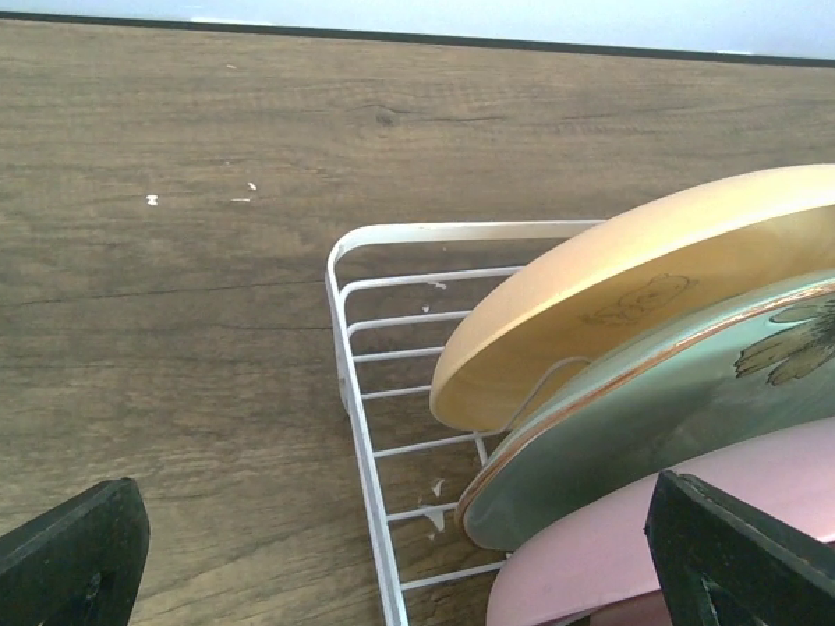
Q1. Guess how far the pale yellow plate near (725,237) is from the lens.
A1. 14.1 centimeters.

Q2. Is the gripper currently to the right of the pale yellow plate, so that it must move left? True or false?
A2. False.

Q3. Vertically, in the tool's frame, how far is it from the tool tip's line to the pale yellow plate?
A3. Up 3.0 centimeters.

